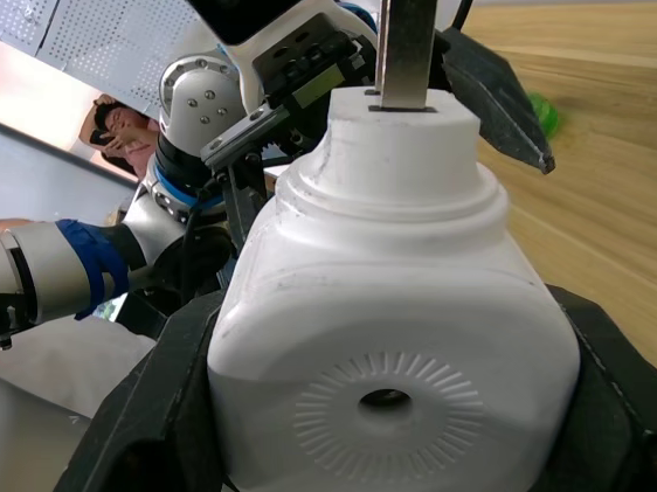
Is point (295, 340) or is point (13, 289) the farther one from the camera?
point (13, 289)
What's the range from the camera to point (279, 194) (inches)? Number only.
3.1
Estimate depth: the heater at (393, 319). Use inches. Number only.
2.4
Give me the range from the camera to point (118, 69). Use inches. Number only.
46.9
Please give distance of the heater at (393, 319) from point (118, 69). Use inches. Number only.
52.9
